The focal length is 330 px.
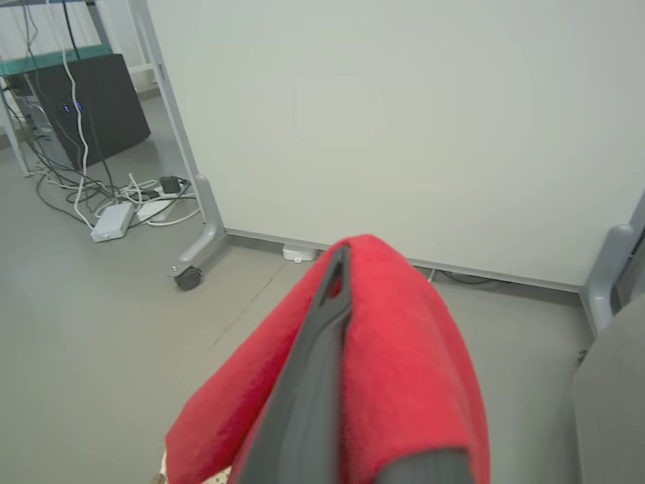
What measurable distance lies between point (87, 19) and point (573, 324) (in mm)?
2589

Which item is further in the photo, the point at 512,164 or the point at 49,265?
the point at 49,265

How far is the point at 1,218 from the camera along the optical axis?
1379 millimetres

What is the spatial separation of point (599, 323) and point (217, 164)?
91.8 centimetres

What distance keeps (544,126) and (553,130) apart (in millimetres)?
17

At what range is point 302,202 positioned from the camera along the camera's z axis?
0.815 metres

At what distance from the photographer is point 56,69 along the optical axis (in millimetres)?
1480

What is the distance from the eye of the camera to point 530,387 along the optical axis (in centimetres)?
56.6

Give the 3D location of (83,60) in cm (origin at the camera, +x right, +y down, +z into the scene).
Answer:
(-114.2, -87.1, 163.5)

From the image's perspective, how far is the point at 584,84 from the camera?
45.1cm

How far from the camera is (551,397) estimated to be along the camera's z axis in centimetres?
54.5

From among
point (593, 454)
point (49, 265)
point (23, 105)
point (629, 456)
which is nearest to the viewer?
point (629, 456)

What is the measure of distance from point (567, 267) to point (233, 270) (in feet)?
2.684

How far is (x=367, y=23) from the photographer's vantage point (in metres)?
0.535

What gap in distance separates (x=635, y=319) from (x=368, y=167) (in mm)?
506

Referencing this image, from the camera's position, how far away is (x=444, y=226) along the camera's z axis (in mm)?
692

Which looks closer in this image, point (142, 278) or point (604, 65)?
point (604, 65)

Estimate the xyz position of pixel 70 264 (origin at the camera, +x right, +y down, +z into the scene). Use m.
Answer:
(-0.762, 0.068, 1.058)

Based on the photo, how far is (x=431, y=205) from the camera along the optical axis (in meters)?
0.677

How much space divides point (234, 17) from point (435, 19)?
37.4 centimetres

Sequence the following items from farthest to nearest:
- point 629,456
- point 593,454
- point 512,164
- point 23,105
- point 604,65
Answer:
1. point 23,105
2. point 512,164
3. point 604,65
4. point 593,454
5. point 629,456

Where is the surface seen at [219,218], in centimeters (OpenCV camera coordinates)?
(-29.1, -6.7, 97.0)

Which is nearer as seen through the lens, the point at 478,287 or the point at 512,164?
the point at 512,164
